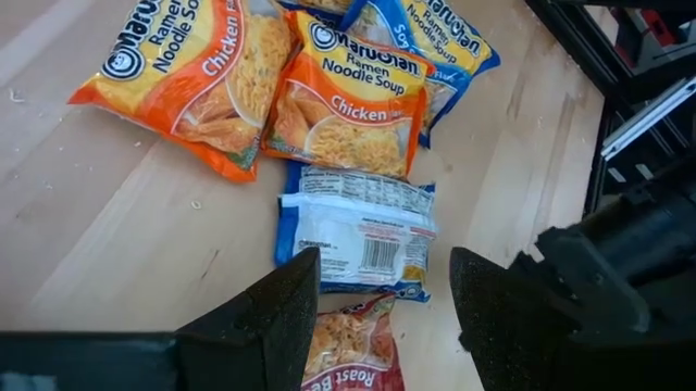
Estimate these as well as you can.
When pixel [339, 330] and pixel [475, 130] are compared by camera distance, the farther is pixel [475, 130].
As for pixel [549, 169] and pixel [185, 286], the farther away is pixel [549, 169].
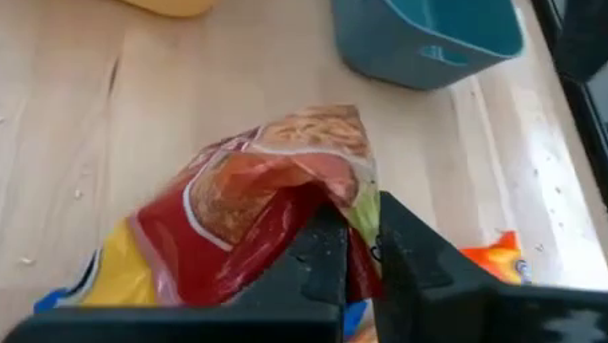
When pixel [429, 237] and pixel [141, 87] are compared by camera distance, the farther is pixel [141, 87].
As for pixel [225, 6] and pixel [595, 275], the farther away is pixel [595, 275].
